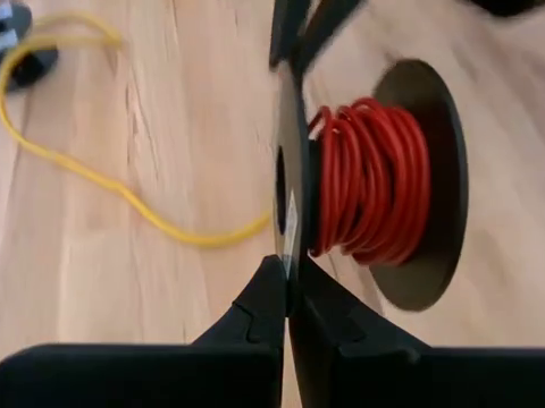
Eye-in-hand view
[request] What's the distance to the spot at pixel (95,39) from the camera position?
[reply] Somewhere near 0.310 m.
[request] Estimate the distance from the camera to the spot at pixel (538,124).
[reply] Maybe 0.228 m.
[request] Next, the distance between the spot at pixel (315,68) and the spot at pixel (258,59).
[reply] Somewhere around 0.044 m.
[request] How far from the camera would you say the spot at pixel (258,59) is?
[reply] 0.277 m from the camera.
[request] the depth at the spot at pixel (240,48)?
[reply] I'd say 0.284 m.
[request] Report the depth value at the spot at pixel (287,363).
[reply] The camera is 0.179 m from the spot at pixel (287,363).
